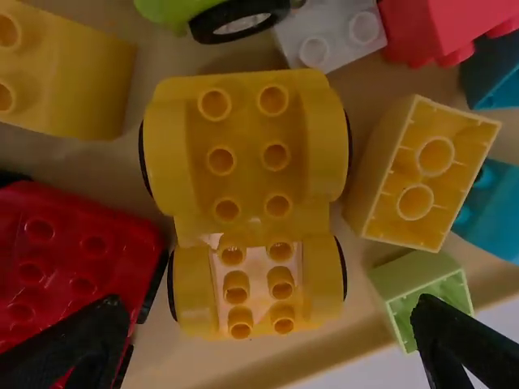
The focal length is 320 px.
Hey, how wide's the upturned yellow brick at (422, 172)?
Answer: Approximately 3.6 cm.
